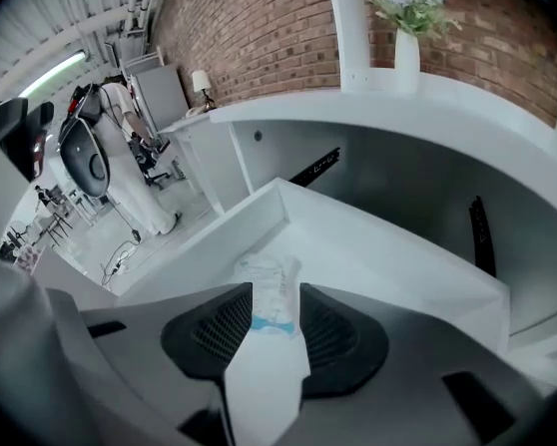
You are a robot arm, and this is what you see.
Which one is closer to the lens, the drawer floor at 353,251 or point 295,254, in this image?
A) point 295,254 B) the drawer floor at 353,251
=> B
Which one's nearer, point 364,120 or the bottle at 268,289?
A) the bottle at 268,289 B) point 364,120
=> B
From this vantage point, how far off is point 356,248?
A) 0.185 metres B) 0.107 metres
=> A
